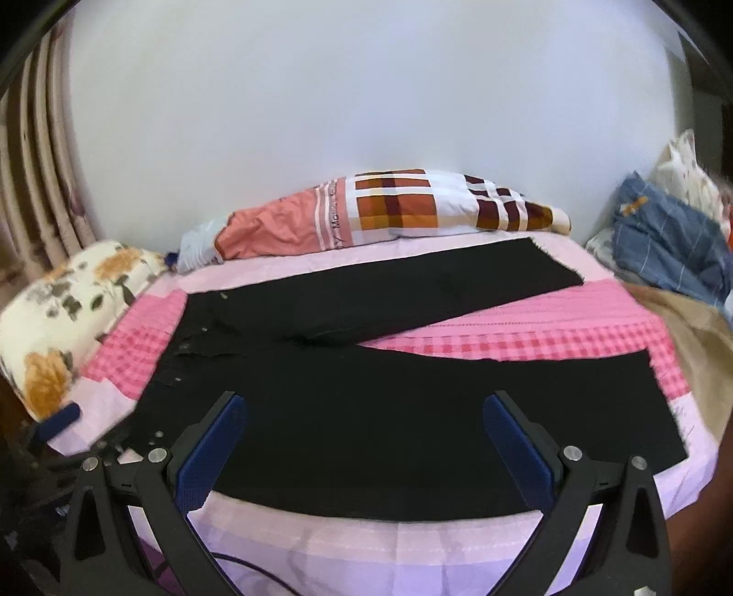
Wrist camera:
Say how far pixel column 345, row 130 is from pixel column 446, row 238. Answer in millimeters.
roughly 343 millimeters

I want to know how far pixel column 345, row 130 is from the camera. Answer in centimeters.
I'd estimate 55.9 centimeters.

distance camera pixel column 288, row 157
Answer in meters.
Somewhere near 0.610 meters.

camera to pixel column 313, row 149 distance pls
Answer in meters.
0.594 meters, roughly.

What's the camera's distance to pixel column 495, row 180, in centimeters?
Looks like 58.7 centimeters.

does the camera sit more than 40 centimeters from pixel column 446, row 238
Yes.

